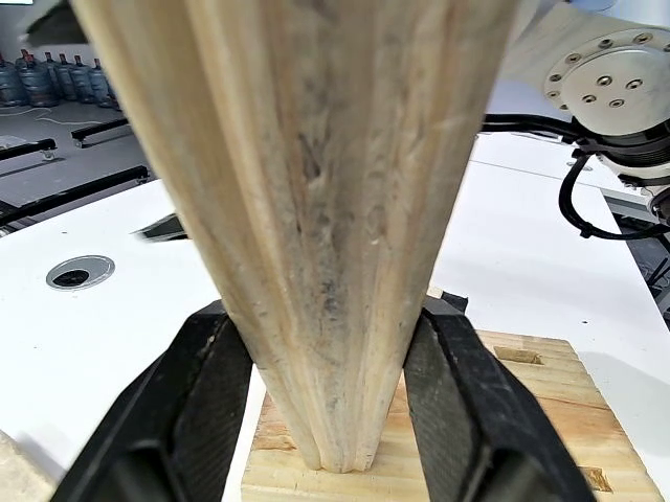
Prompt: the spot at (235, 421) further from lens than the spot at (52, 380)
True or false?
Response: false

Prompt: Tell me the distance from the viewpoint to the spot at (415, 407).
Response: 0.076 meters

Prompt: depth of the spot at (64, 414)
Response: 0.194 meters

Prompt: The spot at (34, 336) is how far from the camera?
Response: 0.232 meters

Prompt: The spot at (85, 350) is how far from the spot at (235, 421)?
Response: 0.224 meters

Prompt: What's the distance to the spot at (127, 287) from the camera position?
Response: 0.283 meters

